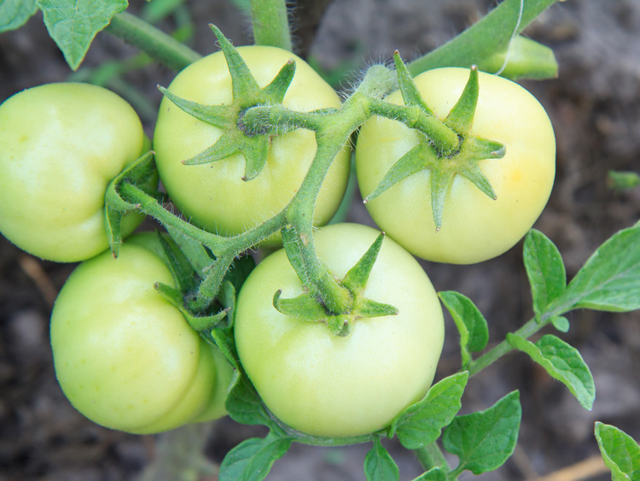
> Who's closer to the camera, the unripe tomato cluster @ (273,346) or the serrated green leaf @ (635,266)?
the unripe tomato cluster
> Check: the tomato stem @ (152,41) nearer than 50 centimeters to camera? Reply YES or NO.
YES
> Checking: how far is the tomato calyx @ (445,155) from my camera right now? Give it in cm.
26.4 centimeters
